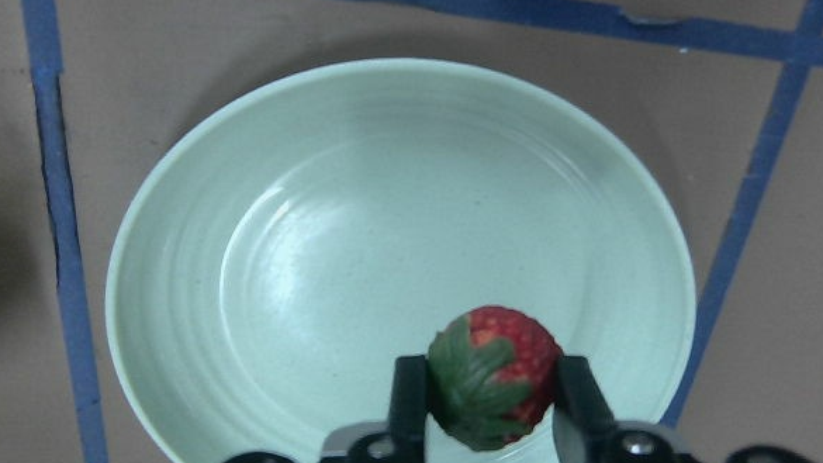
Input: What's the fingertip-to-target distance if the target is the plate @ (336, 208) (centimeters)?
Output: About 9.0 cm from the plate @ (336, 208).
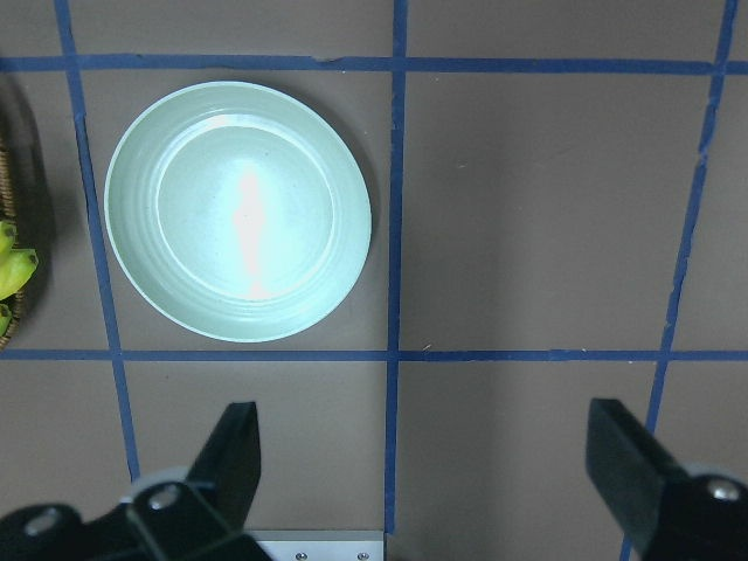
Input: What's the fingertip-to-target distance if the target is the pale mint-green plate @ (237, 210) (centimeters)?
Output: About 30.8 cm from the pale mint-green plate @ (237, 210).
